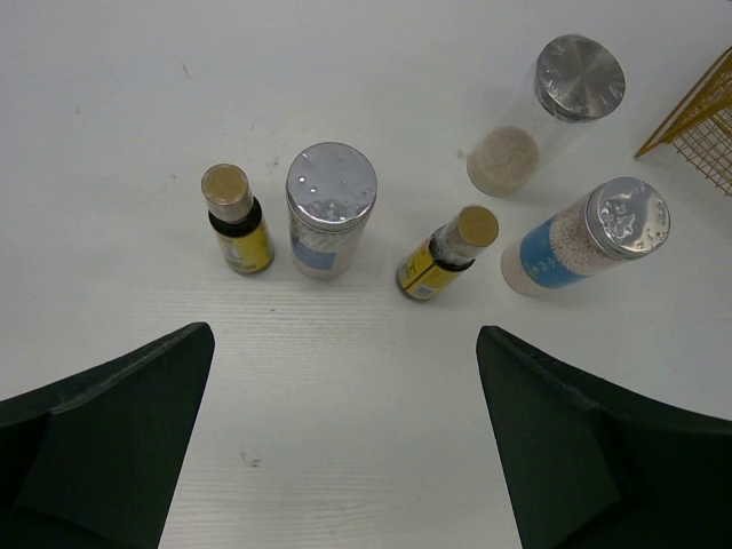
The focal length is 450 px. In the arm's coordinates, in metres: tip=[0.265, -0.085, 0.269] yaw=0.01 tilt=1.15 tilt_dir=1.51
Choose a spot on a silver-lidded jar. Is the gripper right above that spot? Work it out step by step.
Silver-lidded jar: at (332, 177)
Where the gripper would land: (309, 376)
Error right in the picture ≈ 0.002 m
Error up in the picture ≈ 0.112 m
Picture right, in the arm's axes = (cos(yaw), sin(yaw)) = (cos(0.01), sin(0.01)) = (1.000, 0.010)
Picture up, in the arm's axes = (-sin(yaw), cos(yaw)) = (-0.010, 1.000)
Move = error right × picture right + error up × picture up = 0.002 × (1.000, 0.010) + 0.112 × (-0.010, 1.000) = (0.001, 0.112) m
Target = tip + move = (0.265, -0.085) + (0.001, 0.112) = (0.266, 0.027) m
Length of the move = √(0.001² + 0.112²) = 0.112 m
Lined up (within 0.02 m)? 0.112 ≥ 0.02, so no
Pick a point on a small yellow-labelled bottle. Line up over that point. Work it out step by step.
Small yellow-labelled bottle: at (235, 211)
Where the gripper would land: (309, 376)
Error right in the picture ≈ -0.056 m
Error up in the picture ≈ 0.091 m
Picture right, in the arm's axes = (cos(yaw), sin(yaw)) = (cos(0.01), sin(0.01)) = (1.000, 0.010)
Picture up, in the arm's axes = (-sin(yaw), cos(yaw)) = (-0.010, 1.000)
Move = error right × picture right + error up × picture up = -0.056 × (1.000, 0.010) + 0.091 × (-0.010, 1.000) = (-0.057, 0.090) m
Target = tip + move = (0.265, -0.085) + (-0.057, 0.090) = (0.208, 0.005) m
Length of the move = √((-0.057)² + 0.090²) = 0.107 m
Lined up before the move (within 0.02 m)? 0.107 ≥ 0.02, so no
